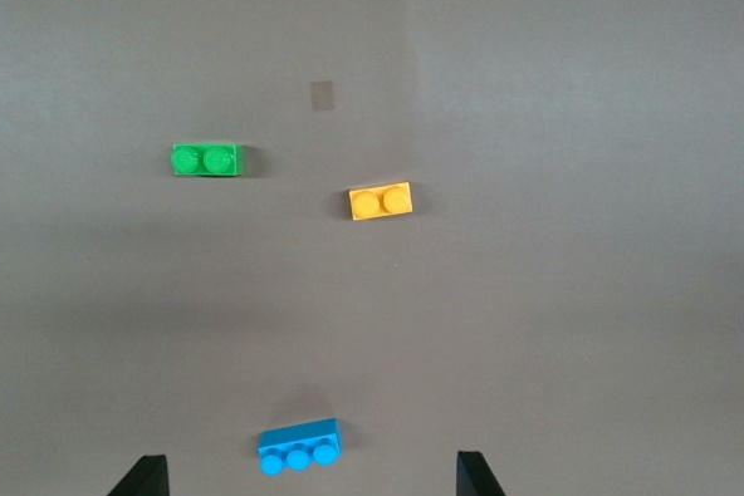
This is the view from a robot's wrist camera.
How far must I push the gripper forward so the fingertips line up with the green brick seen at x=192, y=158? I need it in millimetres.
Answer: It's 328 millimeters.
From the fingertips, how far forward (along the gripper axis) is the yellow block seen at x=387, y=200? I need it in millimetres.
Answer: 342 millimeters ahead.
hmm, the green brick seen at x=192, y=158... left of my hand or right?
Answer: It's left for the green brick seen at x=192, y=158.
